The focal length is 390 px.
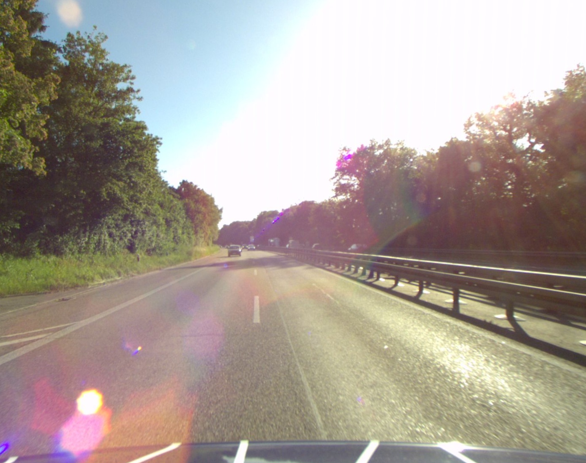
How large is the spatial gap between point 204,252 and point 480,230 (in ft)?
109

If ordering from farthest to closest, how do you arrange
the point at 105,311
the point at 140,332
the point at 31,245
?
the point at 31,245 → the point at 105,311 → the point at 140,332

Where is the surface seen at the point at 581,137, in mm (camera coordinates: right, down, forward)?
(16960, -5574, 25980)

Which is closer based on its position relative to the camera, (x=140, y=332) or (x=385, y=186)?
(x=140, y=332)

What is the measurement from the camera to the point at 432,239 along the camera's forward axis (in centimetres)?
4686

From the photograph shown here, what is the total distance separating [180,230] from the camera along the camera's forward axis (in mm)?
50382

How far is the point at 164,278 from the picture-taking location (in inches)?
767

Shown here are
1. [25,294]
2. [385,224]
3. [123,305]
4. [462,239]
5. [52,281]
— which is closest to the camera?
[123,305]

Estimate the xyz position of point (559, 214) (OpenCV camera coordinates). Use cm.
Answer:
(1790, -106, 2920)

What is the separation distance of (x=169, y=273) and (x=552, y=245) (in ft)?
91.8

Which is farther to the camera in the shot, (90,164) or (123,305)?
(90,164)

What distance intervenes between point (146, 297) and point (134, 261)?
14418 millimetres

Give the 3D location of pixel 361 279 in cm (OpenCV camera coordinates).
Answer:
(271, 206, 1665)

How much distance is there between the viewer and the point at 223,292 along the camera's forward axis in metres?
13.3

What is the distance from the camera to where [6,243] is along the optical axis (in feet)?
48.8

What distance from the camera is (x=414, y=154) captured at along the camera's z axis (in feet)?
211

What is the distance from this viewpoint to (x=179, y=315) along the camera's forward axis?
9080 mm

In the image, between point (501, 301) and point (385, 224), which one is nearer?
point (501, 301)

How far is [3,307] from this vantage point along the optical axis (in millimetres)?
10308

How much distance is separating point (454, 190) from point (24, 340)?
135 feet

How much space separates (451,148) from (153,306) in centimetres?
4024

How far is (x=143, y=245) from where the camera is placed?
33.7 metres

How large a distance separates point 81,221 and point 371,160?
49210mm
